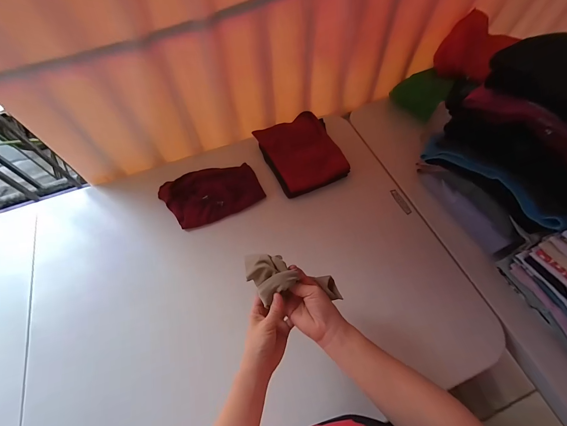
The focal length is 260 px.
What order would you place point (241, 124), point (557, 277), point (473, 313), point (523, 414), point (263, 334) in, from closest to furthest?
point (263, 334), point (557, 277), point (473, 313), point (241, 124), point (523, 414)

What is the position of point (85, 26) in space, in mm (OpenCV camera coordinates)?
(-348, -326, 464)

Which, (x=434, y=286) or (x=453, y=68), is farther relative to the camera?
(x=453, y=68)

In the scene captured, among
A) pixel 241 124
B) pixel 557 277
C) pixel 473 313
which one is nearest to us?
pixel 557 277

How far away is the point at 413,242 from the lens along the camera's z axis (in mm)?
636

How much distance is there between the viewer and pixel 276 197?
2.334ft

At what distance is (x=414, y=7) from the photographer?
0.682 m

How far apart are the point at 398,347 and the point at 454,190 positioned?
39.0cm

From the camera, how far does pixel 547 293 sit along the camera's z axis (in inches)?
19.34

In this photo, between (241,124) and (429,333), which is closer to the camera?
(429,333)

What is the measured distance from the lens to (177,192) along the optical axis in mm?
685

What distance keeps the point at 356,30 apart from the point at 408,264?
599 mm

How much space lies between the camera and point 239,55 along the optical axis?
0.620 metres

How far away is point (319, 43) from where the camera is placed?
0.671 metres

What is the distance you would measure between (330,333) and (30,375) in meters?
0.598

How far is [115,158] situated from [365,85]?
0.762 m

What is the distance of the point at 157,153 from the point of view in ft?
2.415

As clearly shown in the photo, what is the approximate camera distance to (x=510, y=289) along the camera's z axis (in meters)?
0.560

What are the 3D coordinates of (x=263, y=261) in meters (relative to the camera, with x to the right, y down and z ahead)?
(-0.031, 0.075, 0.404)

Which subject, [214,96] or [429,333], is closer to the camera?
[429,333]

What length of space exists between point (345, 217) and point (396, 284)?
7.98 inches

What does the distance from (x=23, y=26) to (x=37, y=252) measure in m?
0.480

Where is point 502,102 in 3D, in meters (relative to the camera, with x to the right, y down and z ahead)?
(0.422, -0.213, 0.510)
